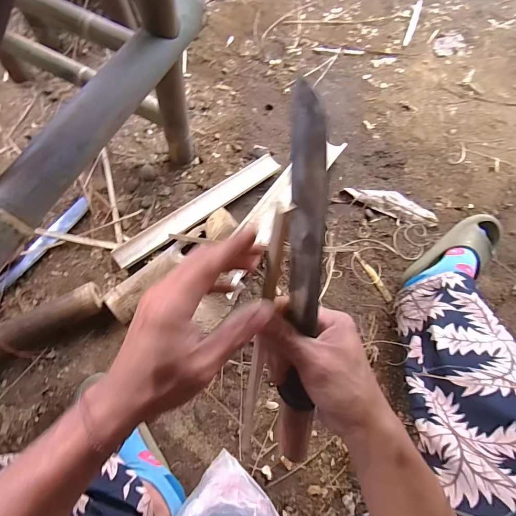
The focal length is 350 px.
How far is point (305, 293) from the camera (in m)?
0.27
